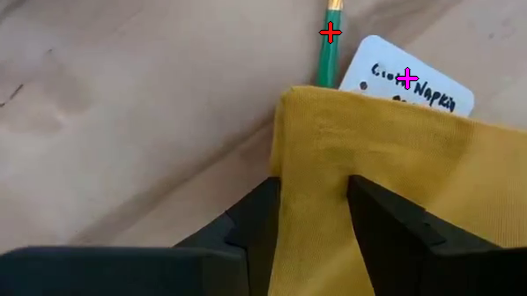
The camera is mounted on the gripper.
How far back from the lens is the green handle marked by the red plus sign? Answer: Looks like 4.0 inches.
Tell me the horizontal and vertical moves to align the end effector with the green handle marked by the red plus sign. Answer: The move is 0.2 inches to the right and 2.2 inches up.
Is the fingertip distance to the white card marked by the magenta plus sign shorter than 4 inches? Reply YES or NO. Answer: YES
